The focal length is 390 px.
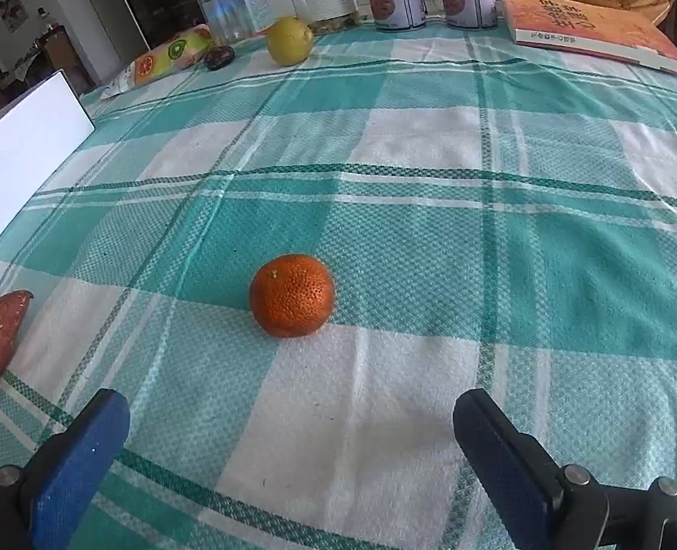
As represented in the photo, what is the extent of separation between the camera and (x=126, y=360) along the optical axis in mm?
155

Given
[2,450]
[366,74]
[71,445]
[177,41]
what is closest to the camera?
[71,445]

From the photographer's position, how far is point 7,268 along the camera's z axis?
242mm

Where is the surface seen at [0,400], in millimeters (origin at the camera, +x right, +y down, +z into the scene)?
(-194, 74, 150)

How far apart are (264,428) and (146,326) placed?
8.3cm

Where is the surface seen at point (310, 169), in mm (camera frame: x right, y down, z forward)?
(-15, -61, 217)

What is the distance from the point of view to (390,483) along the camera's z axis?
10.7 cm

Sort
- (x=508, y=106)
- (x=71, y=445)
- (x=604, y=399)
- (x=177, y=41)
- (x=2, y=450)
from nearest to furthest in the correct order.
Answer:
(x=71, y=445), (x=604, y=399), (x=2, y=450), (x=508, y=106), (x=177, y=41)

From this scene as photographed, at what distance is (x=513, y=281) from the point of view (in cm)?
14.5

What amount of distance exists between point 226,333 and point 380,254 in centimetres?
7.5

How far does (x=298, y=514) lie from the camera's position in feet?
0.34

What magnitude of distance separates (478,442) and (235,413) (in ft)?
0.28

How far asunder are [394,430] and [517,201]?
123 millimetres

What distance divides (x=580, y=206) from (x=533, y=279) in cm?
5.7

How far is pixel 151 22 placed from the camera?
2.58 meters

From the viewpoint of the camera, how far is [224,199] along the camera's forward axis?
216 mm

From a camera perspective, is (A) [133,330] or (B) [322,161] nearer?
(A) [133,330]

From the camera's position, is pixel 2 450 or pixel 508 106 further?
pixel 508 106

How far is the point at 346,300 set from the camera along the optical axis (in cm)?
15.6

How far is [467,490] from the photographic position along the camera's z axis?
100 mm

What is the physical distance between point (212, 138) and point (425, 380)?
247mm

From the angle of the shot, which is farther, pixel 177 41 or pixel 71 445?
pixel 177 41

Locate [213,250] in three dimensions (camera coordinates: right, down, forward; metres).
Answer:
(-0.065, -0.013, 0.193)
